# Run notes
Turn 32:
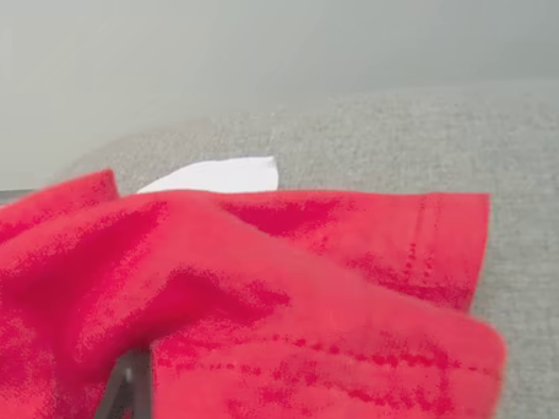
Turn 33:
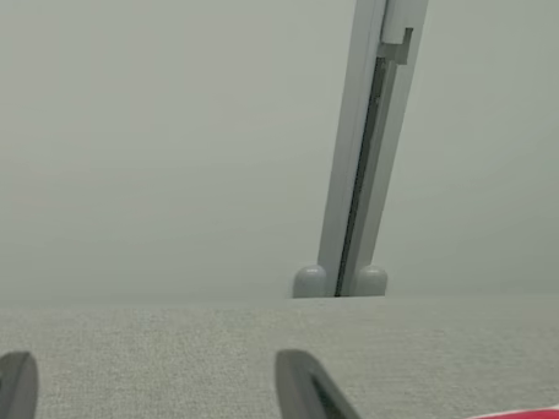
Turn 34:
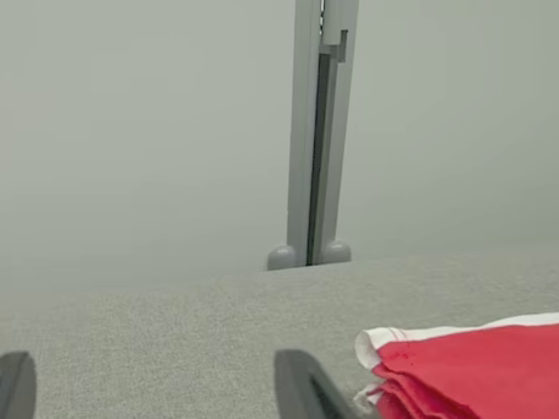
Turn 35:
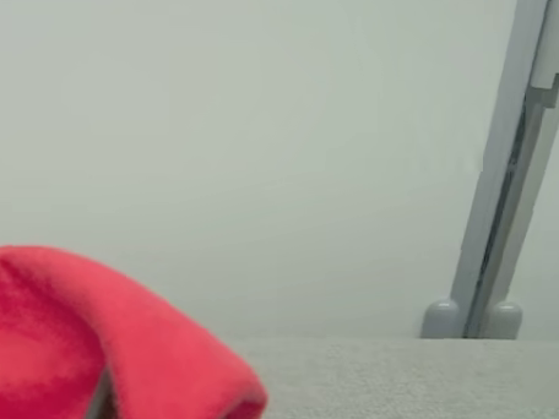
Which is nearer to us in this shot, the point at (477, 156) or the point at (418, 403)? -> The point at (418, 403)
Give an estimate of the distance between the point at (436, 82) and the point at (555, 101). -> 128 mm
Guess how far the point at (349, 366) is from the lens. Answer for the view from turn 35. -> 398 mm
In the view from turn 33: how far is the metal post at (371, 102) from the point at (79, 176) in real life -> 328 mm
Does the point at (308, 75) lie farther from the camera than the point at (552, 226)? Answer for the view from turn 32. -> Yes
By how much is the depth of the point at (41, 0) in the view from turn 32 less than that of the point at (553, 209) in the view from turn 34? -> 325 mm
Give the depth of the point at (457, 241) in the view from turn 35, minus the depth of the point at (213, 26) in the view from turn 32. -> 156 mm
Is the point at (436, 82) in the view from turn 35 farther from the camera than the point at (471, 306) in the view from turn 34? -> Yes
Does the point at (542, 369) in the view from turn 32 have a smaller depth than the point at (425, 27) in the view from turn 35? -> Yes
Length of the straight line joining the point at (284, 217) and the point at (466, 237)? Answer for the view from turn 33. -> 227 mm
